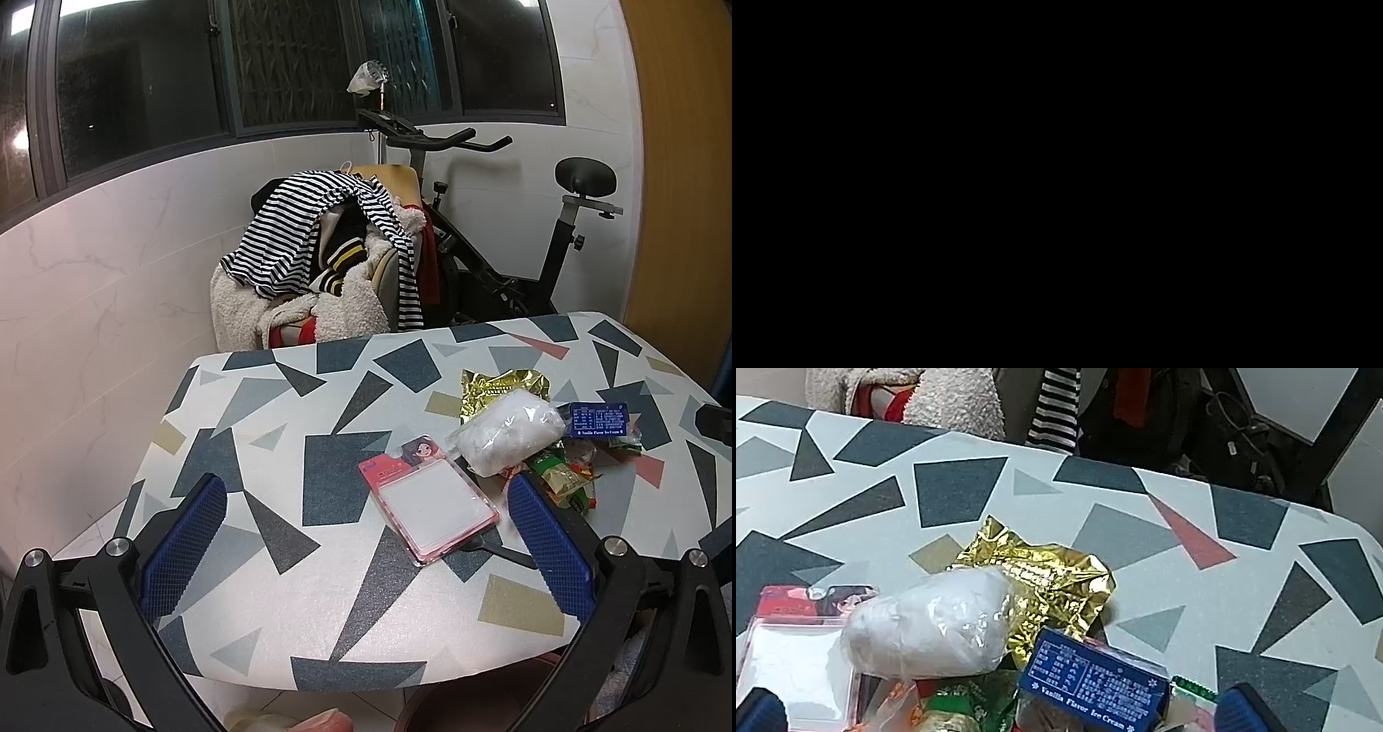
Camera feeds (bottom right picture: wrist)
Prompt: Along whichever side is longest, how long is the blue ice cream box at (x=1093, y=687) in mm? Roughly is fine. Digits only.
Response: 86

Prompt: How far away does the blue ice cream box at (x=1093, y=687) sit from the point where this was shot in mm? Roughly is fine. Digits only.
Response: 300

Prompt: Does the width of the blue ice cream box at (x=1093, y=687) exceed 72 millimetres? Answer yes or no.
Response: No.

